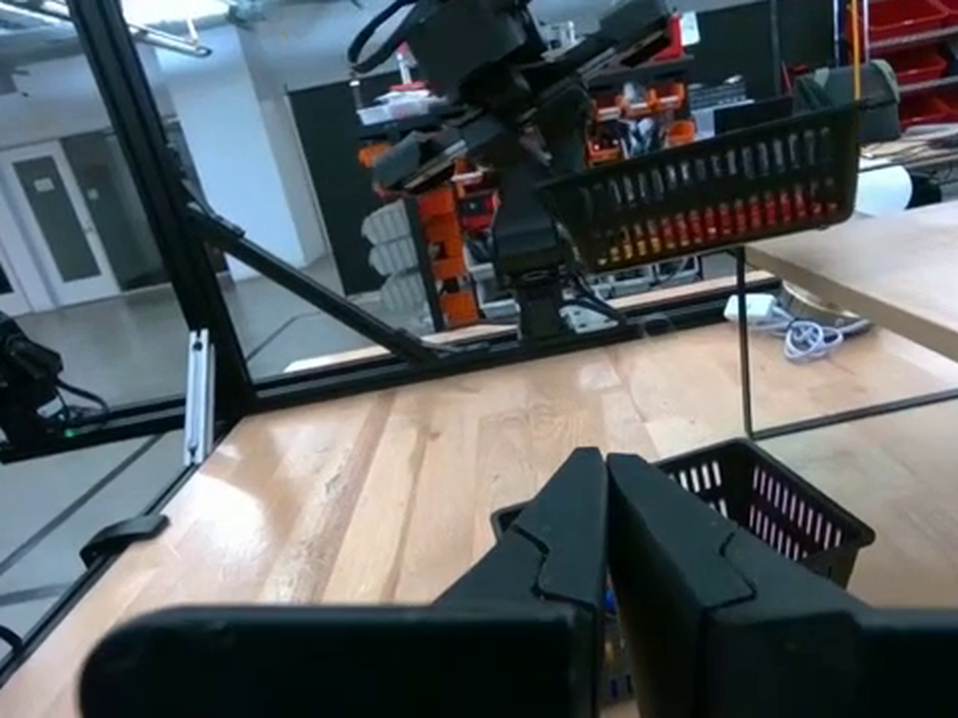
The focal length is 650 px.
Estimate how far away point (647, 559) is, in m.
0.076
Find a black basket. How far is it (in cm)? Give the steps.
Position in the image: (749, 186)
Endpoints: (569, 231), (858, 159)
Size in pixels = √((858 - 569)² + (231 - 159)²) = 298 px
Actual size ≈ 13.8 cm
Depth = focal length · actual size / size in pixels = 650 · 13.8 / 298 = 30.1 cm
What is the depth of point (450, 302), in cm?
276.9
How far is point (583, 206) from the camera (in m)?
0.320
